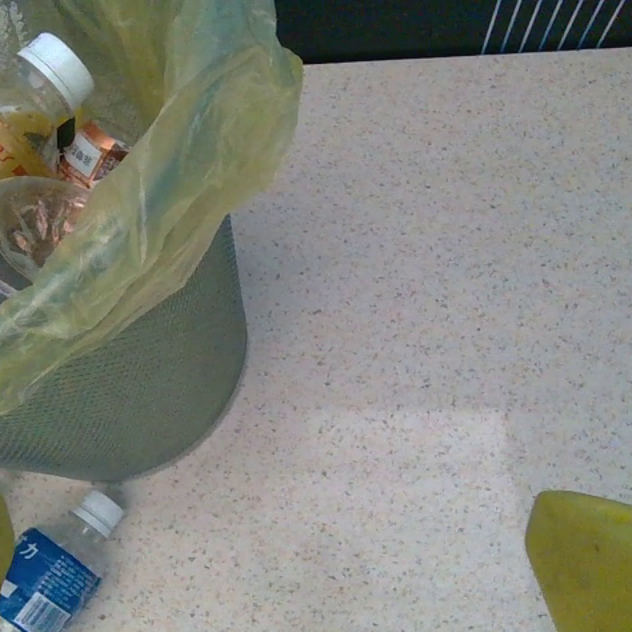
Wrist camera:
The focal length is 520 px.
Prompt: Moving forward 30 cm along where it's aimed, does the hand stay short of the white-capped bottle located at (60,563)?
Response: no

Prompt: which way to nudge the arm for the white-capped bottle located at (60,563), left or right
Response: left

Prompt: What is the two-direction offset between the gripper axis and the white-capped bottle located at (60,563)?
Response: 12.4 cm left / 19.9 cm down

